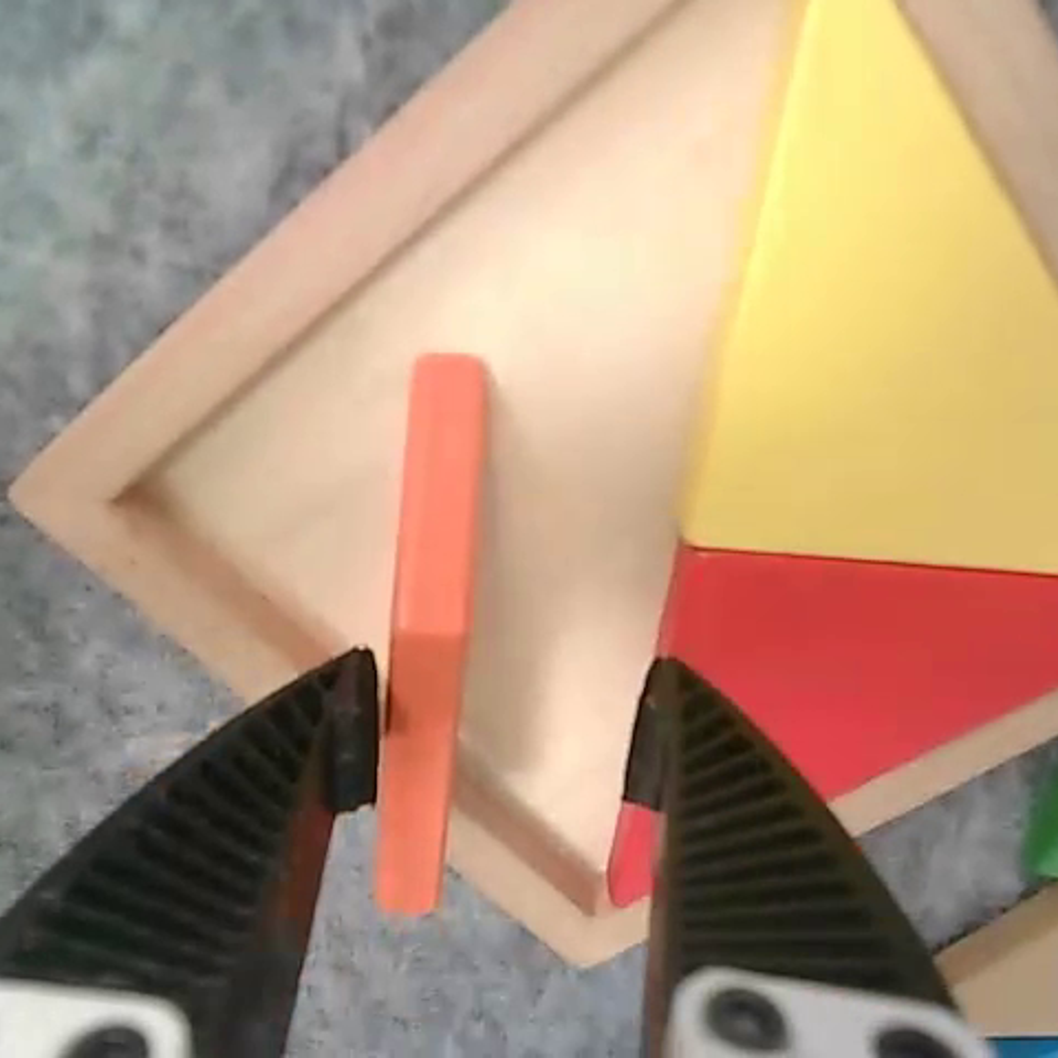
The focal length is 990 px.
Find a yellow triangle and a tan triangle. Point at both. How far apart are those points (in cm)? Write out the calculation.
Yellow triangle: pixel (915, 406), depth ≈ 11.9 cm
Tan triangle: pixel (1015, 975), depth ≈ 17.5 cm
Gap across the image ≈ 10.2 cm
Depth gap = 17.5 - 11.9 = 5.6 cm
Distance = sqrt(gap across the image^2 + depth gap^2) = sqrt(10.2^2 + 5.6^2) = 11.6 cm
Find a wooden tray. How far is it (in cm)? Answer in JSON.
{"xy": [538, 221], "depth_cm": 11.5}
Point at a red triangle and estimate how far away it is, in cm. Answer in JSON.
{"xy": [862, 662], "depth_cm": 13.6}
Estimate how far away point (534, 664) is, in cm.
14.6
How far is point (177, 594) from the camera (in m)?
0.14
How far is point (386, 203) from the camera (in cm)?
11.0
